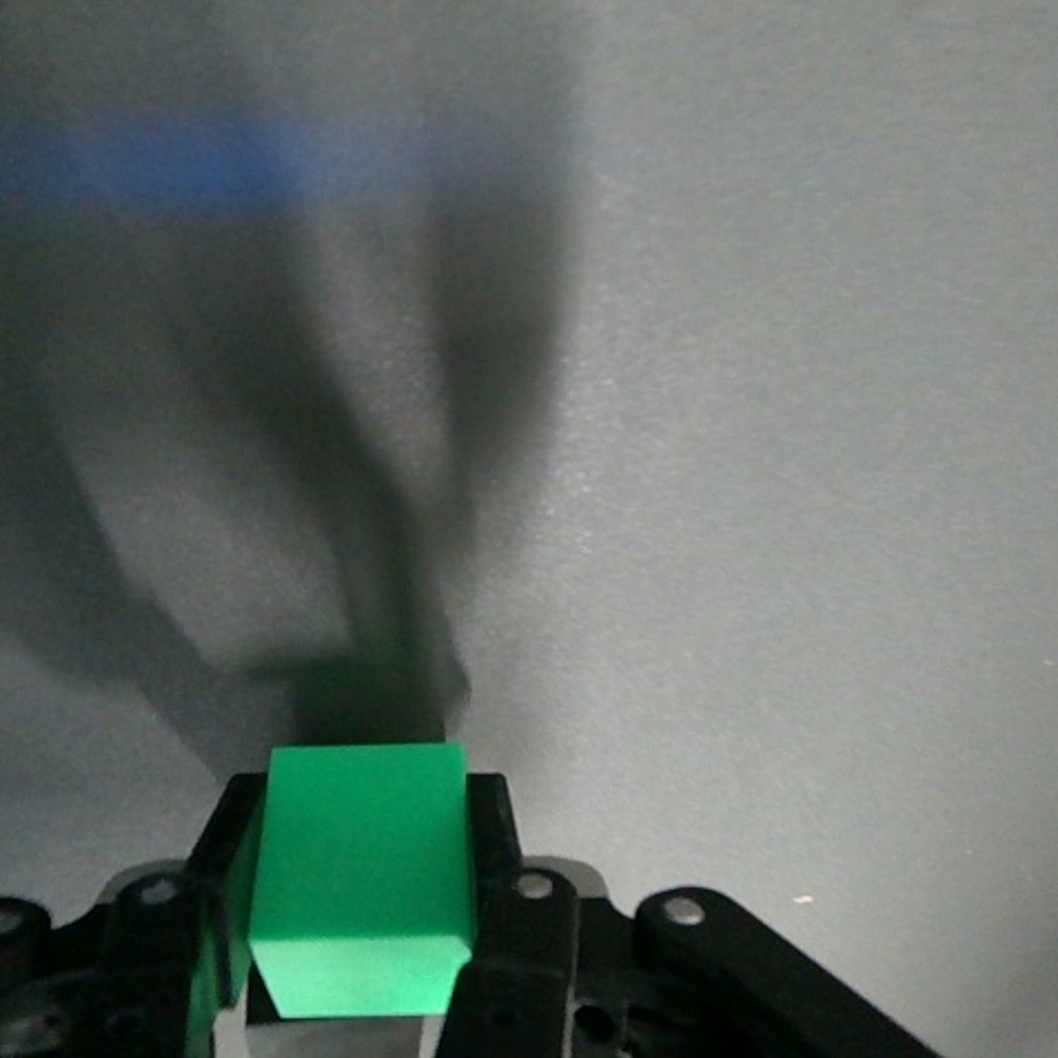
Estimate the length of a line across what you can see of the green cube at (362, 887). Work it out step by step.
Real size ≈ 4.3 cm
Edge pixels: (362, 746), (362, 1014)
Apparent size = 1014 - 746 = 268 px
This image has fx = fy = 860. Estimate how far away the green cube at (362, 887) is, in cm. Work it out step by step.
Distance = focal length · real size / apparent size = 860 · 4.3 / 268 = 13.8 cm
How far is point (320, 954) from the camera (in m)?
0.128
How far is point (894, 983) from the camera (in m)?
0.278
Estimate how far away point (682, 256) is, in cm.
11.3
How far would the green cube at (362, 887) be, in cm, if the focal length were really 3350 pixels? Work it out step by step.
Distance = focal length · real size / apparent size = 3350 · 4.3 / 268 = 53.8 cm
